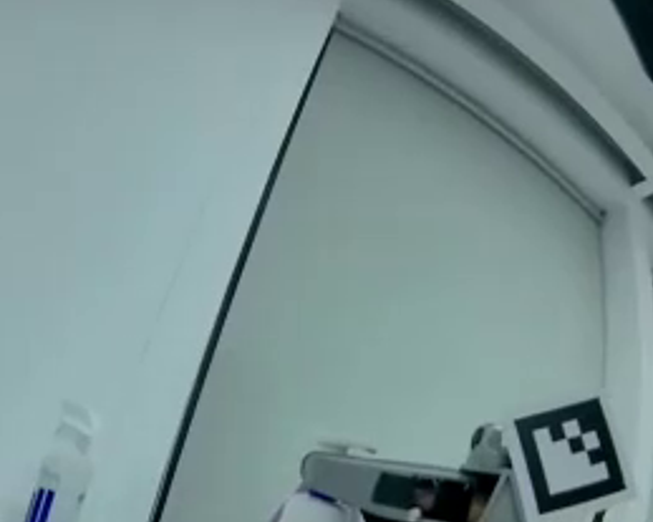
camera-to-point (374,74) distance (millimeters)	1409
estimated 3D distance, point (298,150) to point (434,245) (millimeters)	486
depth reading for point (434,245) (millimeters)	1184
